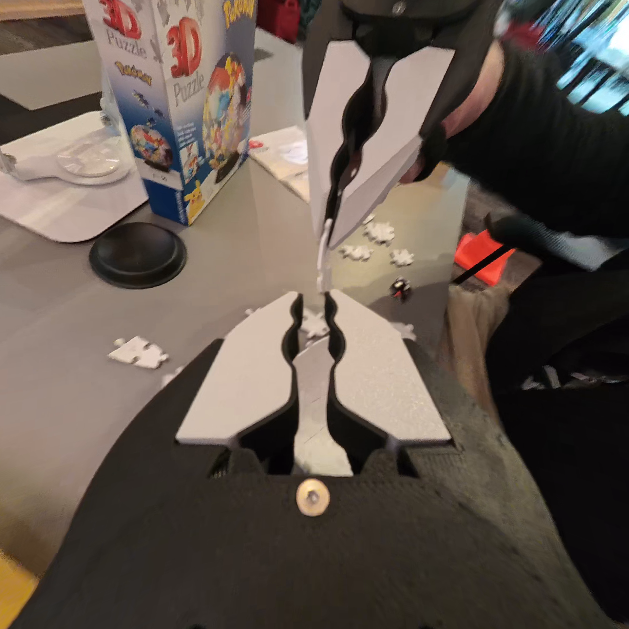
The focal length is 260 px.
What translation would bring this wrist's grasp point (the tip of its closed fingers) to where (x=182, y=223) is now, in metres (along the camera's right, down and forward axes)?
(-0.163, -0.102, 0.182)

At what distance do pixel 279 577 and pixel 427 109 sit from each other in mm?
168

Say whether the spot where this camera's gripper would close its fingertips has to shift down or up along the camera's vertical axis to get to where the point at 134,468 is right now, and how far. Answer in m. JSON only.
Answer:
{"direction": "down", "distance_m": 0.044}

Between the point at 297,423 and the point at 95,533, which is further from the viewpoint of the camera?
the point at 297,423

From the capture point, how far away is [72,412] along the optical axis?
0.206m

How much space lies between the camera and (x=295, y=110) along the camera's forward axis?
1.805 ft

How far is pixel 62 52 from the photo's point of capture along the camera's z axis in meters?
0.443

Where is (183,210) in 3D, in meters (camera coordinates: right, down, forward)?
(-0.151, -0.121, 0.306)

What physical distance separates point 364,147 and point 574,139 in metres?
0.247

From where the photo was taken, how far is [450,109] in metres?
0.123

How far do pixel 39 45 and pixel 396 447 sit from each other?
2.780 m

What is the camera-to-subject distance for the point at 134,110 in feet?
0.740

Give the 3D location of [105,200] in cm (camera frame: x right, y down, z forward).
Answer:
(-24.5, -13.4, 31.0)

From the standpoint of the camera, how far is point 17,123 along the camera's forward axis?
0.339m

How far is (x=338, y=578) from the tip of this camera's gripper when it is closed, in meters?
0.114

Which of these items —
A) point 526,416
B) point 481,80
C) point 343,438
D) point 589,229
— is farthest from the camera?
point 589,229

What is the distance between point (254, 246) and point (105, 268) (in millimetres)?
156

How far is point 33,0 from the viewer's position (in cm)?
19.0

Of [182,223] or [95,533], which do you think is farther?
[182,223]

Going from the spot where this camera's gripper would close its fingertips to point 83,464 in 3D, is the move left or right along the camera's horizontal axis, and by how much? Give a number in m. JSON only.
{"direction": "left", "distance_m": 0.169}

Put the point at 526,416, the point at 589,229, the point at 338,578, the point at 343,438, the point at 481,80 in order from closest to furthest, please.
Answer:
the point at 338,578, the point at 343,438, the point at 481,80, the point at 526,416, the point at 589,229

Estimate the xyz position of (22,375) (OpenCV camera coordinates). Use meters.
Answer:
(-0.232, 0.049, 0.209)

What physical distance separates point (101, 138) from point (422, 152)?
0.421 metres

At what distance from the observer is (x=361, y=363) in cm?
8.4

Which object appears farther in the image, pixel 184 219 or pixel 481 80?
pixel 184 219

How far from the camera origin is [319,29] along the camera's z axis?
138 millimetres

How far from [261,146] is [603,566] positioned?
0.627m
